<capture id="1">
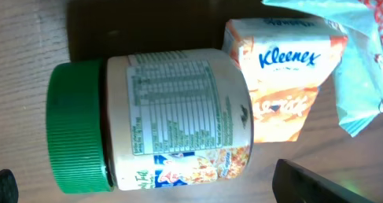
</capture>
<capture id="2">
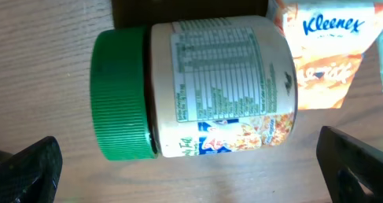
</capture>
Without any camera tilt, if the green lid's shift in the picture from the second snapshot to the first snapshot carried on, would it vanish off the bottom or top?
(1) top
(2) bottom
(2) bottom
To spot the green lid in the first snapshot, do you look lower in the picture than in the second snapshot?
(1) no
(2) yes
(2) yes
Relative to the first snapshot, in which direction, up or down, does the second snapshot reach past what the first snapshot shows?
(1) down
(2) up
(1) down
